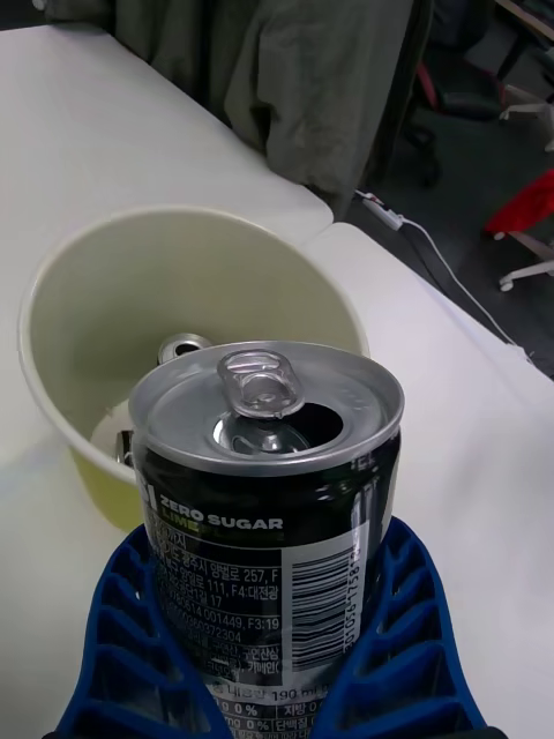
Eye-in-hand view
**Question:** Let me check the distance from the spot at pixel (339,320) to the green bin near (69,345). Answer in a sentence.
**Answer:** It's about 0.19 metres.

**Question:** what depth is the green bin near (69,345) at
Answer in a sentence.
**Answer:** It's roughly 0.32 metres from the lens.

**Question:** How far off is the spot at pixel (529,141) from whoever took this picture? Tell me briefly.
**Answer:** Roughly 3.21 metres from the viewpoint.

